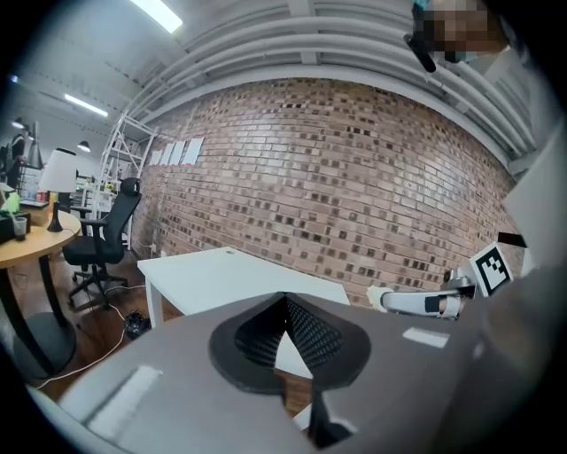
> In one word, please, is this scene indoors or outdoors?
Indoors
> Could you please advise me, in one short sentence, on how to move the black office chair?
Hold it firmly by the backrest and roll it slowly, keeping its wheels clear of the cable on the floor.
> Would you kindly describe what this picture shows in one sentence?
A wide-angle view from a gripper shows a room with a brick wall, a white table, a black office chair, a round wooden table with a lamp on the left, and part of a robot arm with a black-and-white marker on the right.
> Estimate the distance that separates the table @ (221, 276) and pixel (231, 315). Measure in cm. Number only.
50.9
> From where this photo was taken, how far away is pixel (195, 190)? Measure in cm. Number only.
104.5
